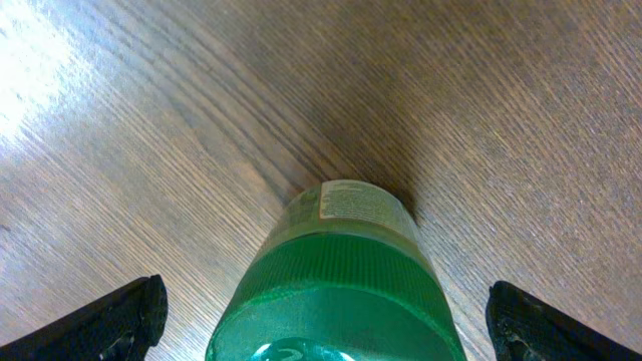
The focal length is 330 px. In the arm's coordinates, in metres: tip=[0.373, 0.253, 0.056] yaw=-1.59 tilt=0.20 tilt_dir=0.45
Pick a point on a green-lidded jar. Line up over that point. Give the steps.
Green-lidded jar: at (339, 300)
Spot straight below the gripper: (317, 298)
Offset right in the picture ~ 0.007 m
Offset up in the picture ~ 0.013 m
Picture right, in the arm's axes = (cos(yaw), sin(yaw)) = (cos(-1.59), sin(-1.59)) = (-0.019, -1.000)
Picture up, in the arm's axes = (-sin(yaw), cos(yaw)) = (1.000, -0.019)
Move = offset right * picture right + offset up * picture up = 0.007 * (-0.019, -1.000) + 0.013 * (1.000, -0.019) = (0.013, -0.007) m
Goal = tip + move = (0.373, 0.253) + (0.013, -0.007) = (0.386, 0.246) m
Length of the move = sqrt(0.013**2 + (-0.007)**2) = 0.015 m
Lined up before moving (within 0.02 m)? 0.015 < 0.02, so yes
